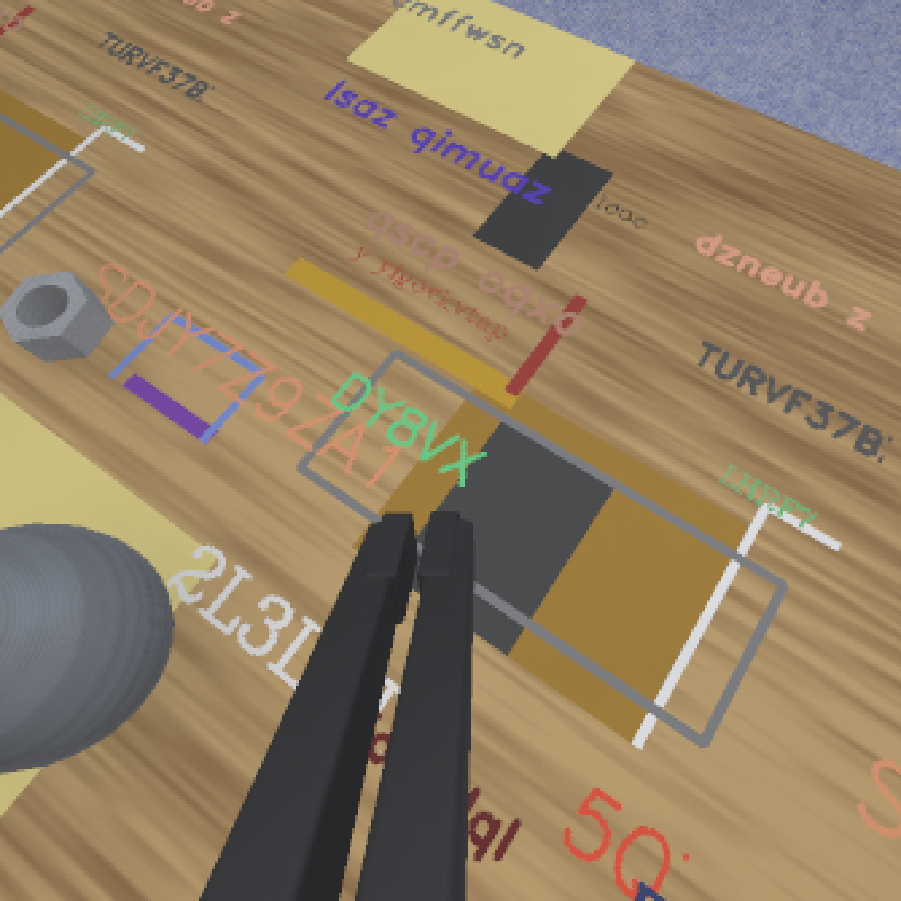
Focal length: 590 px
**Question:** Please give the horizontal and the vertical move that line up the jaws with the nut @ (44,307). Measure in cm. Count right and up as positive.
**Answer:** [-14.5, 1.2]

**Question:** Please give the horizontal and the vertical move that line up the jaws with the ball @ (17,649). Measure in cm. Count right and up as positive.
**Answer:** [-8.3, -2.4]

**Question:** Please give the horizontal and the vertical move that line up the jaws with point (568,297). Measure in cm. Positive means right and up.
**Answer:** [3.7, 1.5]

**Question:** Please give the horizontal and the vertical move that line up the jaws with point (178,108). Measure in cm. Count right and up as positive.
**Answer:** [-12.1, 7.3]

**Question:** Please give the horizontal and the vertical move that line up the jaws with point (765,259). Measure in cm. Use signs: + is right and up.
**Answer:** [10.7, 2.6]

